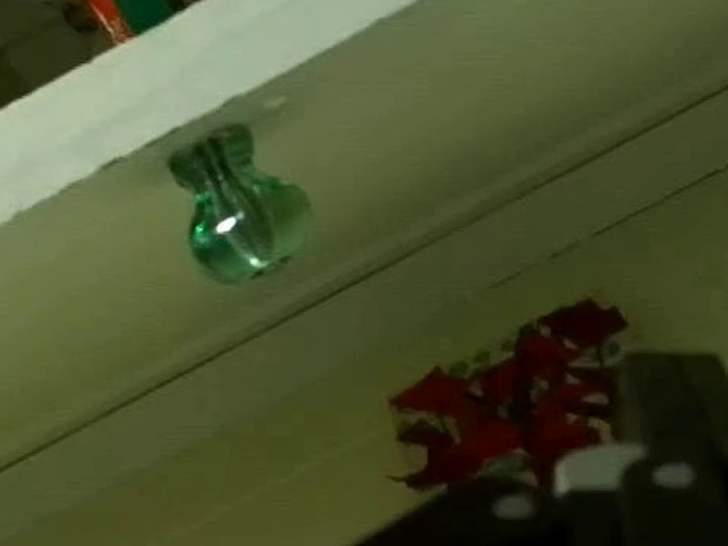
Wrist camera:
[request] Which one is closer up, the surface at (253, 514) or the surface at (454, 512)?
[reply] surface at (454, 512)
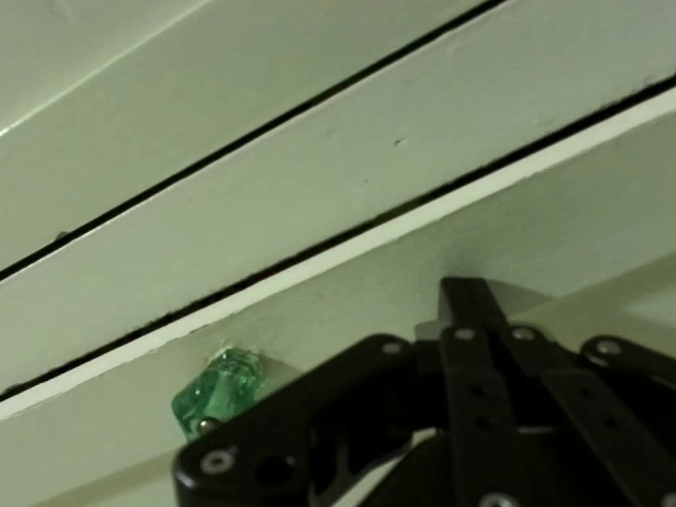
[request] Which one is closer up, the surface at (239, 157) or the surface at (586, 389)?
[reply] surface at (586, 389)
